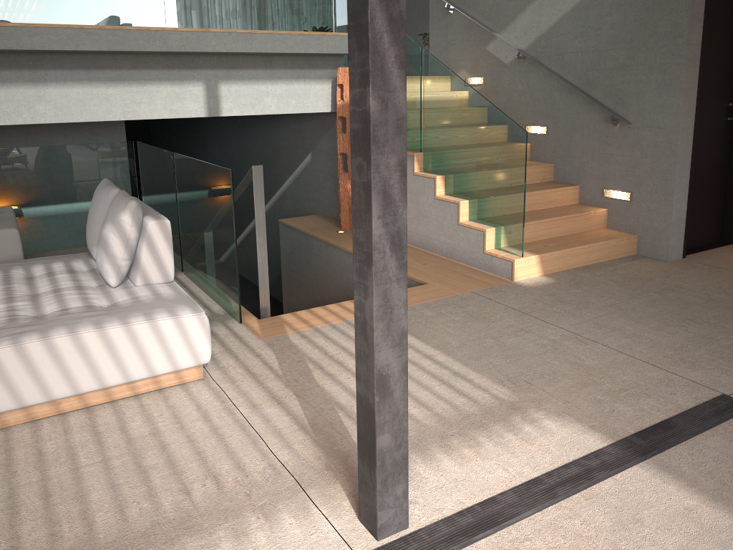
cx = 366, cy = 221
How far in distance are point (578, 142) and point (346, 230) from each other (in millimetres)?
2414

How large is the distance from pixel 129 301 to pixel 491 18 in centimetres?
491

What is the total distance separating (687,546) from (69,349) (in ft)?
8.30

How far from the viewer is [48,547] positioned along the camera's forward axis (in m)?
2.06

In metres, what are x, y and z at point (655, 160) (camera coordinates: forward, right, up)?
(5.19, 2.37, 0.51)

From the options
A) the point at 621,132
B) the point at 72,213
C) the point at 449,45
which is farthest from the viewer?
the point at 449,45

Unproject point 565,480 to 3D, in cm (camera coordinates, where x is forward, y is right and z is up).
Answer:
(235, 74, -96)

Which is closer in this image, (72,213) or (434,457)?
(434,457)

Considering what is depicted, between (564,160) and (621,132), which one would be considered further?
(564,160)

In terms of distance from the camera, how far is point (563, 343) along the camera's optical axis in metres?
3.61

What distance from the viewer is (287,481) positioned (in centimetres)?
239

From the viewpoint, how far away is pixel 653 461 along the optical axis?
2503mm

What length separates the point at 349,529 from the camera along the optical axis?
83.4 inches

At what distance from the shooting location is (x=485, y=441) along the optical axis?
2.63 meters

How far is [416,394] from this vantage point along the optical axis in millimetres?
3035

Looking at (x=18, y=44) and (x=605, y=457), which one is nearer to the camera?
(x=605, y=457)

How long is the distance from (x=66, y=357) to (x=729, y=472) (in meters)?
2.78

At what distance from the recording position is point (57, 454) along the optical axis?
2.59 meters

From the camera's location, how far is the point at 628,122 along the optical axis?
5259 millimetres

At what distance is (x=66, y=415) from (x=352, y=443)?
1.35m

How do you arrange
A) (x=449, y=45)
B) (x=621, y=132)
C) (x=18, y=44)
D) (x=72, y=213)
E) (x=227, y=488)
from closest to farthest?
(x=227, y=488)
(x=18, y=44)
(x=621, y=132)
(x=72, y=213)
(x=449, y=45)

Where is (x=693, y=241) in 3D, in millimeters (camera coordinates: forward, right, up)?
(5565, 2875, -174)

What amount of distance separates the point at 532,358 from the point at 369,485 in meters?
1.62
